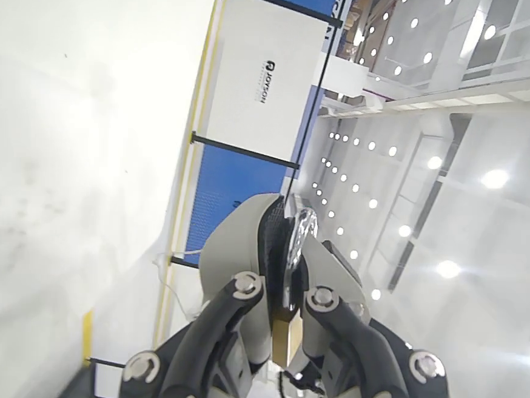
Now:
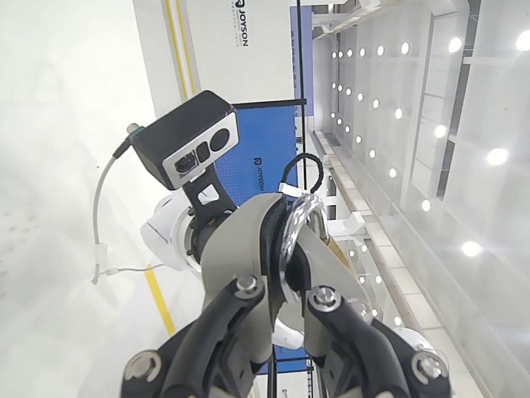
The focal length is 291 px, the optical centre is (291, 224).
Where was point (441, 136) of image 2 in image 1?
[404, 236]
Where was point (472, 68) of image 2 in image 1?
[443, 186]
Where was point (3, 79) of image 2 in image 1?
[98, 75]
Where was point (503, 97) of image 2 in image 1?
[464, 219]
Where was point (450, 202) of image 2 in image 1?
[398, 298]
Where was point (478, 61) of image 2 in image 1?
[449, 182]
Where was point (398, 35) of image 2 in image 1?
[389, 138]
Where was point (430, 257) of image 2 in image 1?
hidden
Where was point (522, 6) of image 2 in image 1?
[496, 151]
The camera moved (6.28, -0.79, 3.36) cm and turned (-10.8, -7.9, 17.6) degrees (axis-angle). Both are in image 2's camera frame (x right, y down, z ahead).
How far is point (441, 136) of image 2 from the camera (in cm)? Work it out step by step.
Same point in image 1: (404, 236)
Lens distortion: small
Corrected for the turn = (404, 236) rotated by (10.8, 7.9, -17.6) degrees = (445, 136)
Shift in x = 445 - 441 = 4 px, too small to triangulate
Depth ~ 504.0 cm
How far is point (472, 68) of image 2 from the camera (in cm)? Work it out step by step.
Same point in image 1: (443, 186)
Lens distortion: too large to triangulate
Depth ~ 425.5 cm
